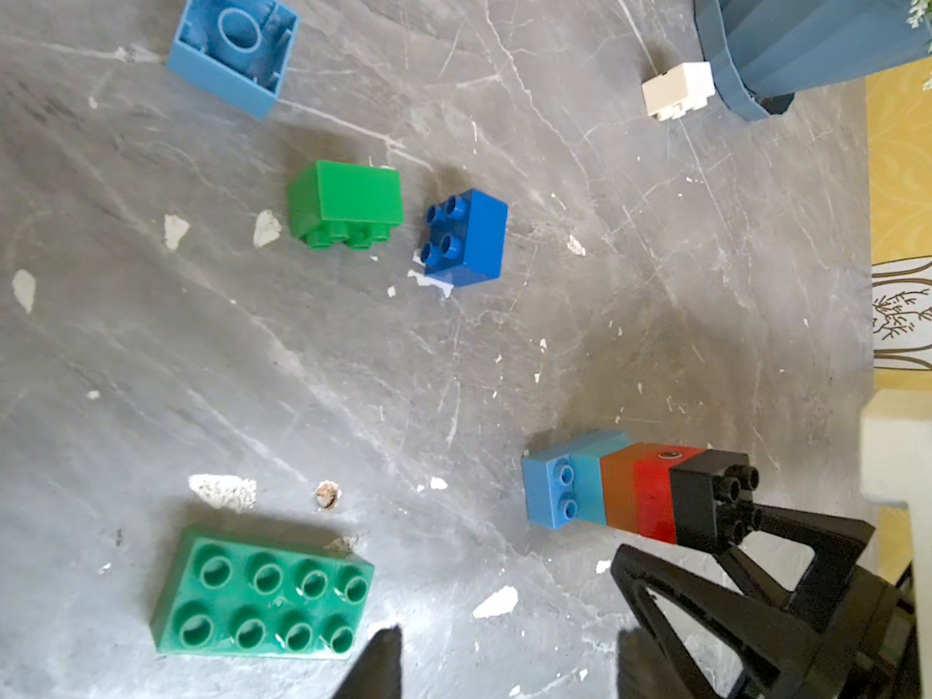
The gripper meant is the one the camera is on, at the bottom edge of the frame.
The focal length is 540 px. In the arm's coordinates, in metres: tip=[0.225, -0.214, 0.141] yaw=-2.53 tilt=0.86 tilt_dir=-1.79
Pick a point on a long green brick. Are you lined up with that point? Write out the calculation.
Long green brick: at (262, 598)
Where the gripper would land if lowered vertically: (266, 523)
Offset right in the picture ≈ -0.006 m
Offset up in the picture ≈ -0.019 m
Picture right, in the arm's axes = (cos(yaw), sin(yaw)) = (cos(-2.53), sin(-2.53)) = (-0.819, -0.574)
Picture up, in the arm's axes = (-sin(yaw), cos(yaw)) = (0.574, -0.819)
Move = offset right × picture right + offset up × picture up = -0.006 × (-0.819, -0.574) + (-0.019) × (0.574, -0.819) = (-0.006, 0.019) m
Goal = tip + move = (0.225, -0.214) + (-0.006, 0.019) = (0.219, -0.195) m
Distance to move = √((-0.006)² + 0.019²) = 0.01992 m
Lined up (within 0.02 m)? 0.01992 < 0.02, so yes
